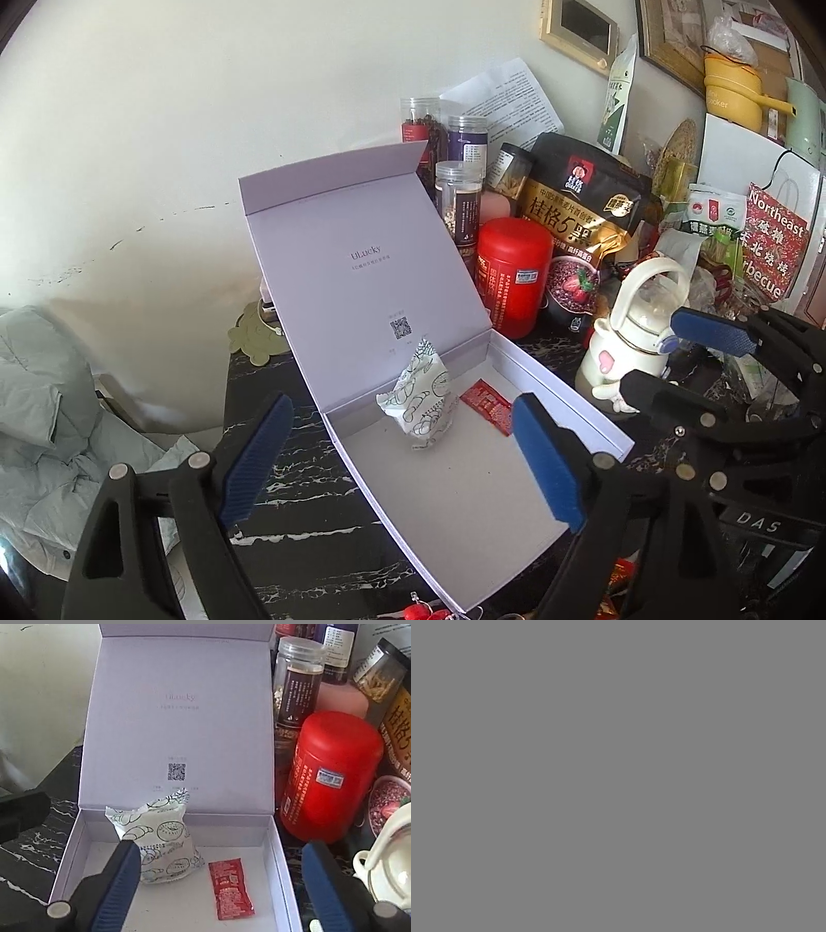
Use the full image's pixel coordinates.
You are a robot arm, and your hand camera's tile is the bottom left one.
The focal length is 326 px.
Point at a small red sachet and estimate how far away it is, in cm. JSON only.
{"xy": [230, 889], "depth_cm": 33.2}
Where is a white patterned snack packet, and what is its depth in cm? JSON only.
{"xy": [161, 844], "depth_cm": 30.8}
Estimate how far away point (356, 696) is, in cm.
41.0
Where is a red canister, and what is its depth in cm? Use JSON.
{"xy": [330, 778], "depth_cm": 34.2}
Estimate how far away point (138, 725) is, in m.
0.37
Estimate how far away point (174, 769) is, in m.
0.36
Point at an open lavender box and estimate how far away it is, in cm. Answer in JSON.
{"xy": [290, 897], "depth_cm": 28.3}
